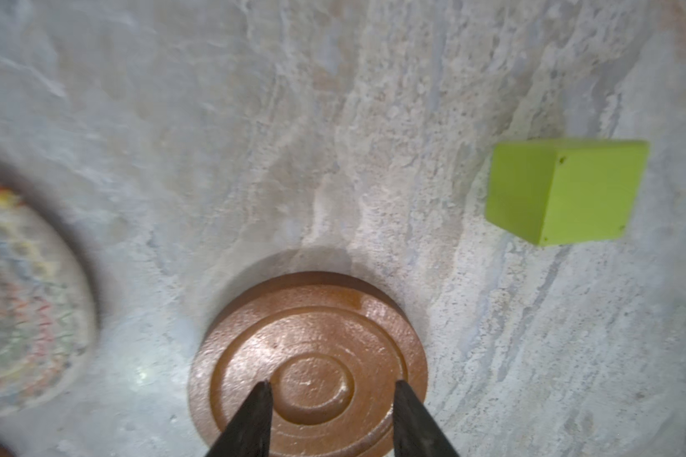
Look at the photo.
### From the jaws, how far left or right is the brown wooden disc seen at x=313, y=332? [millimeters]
7 mm left

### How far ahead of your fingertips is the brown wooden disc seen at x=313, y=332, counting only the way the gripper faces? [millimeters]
around 26 mm

